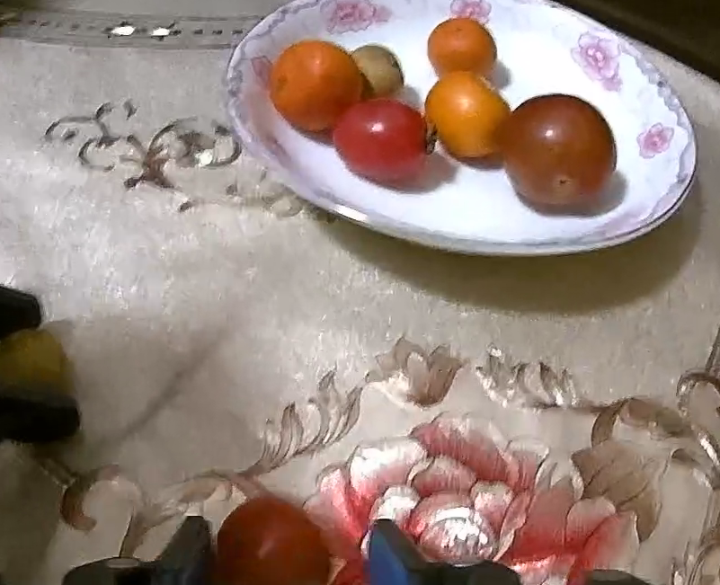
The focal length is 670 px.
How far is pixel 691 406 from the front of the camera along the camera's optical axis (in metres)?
0.195

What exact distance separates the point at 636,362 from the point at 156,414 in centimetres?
15.2

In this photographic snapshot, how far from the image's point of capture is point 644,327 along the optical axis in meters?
0.214

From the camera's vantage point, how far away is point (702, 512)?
6.74 inches

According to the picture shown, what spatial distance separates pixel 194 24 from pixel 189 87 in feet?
0.201

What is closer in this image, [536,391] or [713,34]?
[536,391]

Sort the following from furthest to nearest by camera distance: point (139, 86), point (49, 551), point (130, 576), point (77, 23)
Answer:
point (77, 23) > point (139, 86) > point (49, 551) > point (130, 576)

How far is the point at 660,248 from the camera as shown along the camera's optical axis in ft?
0.777

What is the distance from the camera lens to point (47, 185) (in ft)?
0.791

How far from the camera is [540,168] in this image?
0.216m

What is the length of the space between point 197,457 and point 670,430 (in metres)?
0.143

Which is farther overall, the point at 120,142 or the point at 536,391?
the point at 120,142

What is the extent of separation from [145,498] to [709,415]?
0.176m

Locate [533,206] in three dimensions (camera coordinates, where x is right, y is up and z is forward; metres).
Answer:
(0.063, 0.032, 0.235)

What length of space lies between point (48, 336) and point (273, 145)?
0.100 m

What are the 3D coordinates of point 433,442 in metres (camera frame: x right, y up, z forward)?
(0.021, -0.042, 0.183)

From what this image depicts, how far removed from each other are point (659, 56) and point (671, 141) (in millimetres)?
108

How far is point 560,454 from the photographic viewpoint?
0.183m

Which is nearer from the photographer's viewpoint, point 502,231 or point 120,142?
point 502,231

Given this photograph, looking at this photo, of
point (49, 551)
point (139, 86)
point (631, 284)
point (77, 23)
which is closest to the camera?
point (49, 551)

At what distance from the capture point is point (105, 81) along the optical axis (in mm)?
286

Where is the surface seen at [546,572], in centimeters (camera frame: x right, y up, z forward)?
(5.1, -7.2, 16.0)

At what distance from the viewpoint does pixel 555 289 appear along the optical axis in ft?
0.728
